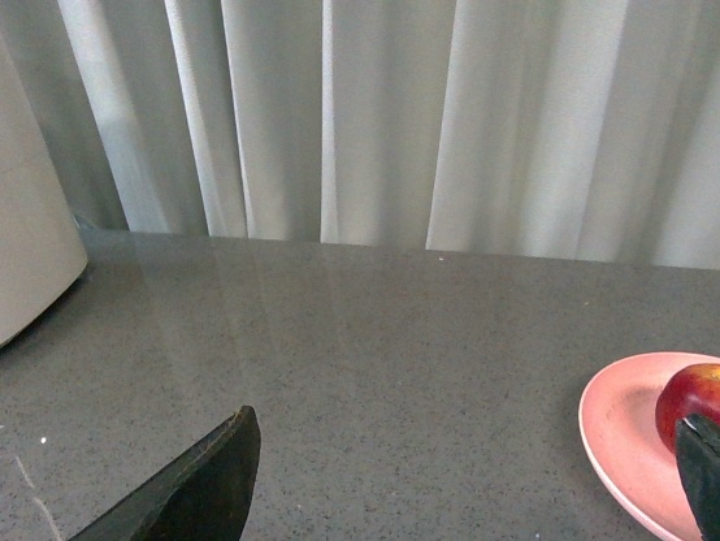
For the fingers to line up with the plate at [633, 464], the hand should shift 6.3 inches right.
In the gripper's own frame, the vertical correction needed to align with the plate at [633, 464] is 8.9 inches down.
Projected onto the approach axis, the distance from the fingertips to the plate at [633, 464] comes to 8.3 inches.
